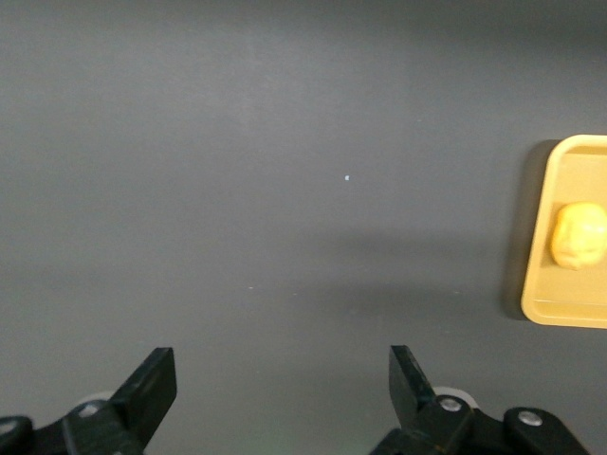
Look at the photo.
- depth reading for pixel column 266, row 406: 24.0 in
- pixel column 536, row 201 z-depth: 20.2 in
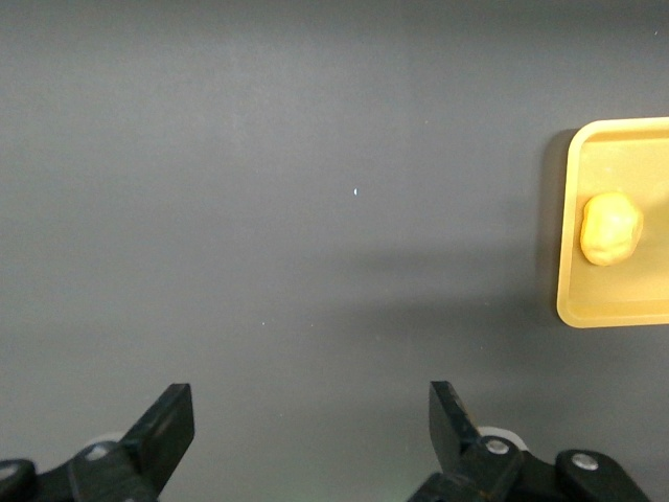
- depth reading for pixel column 466, row 221: 20.9 in
- pixel column 414, row 215 z-depth: 20.8 in
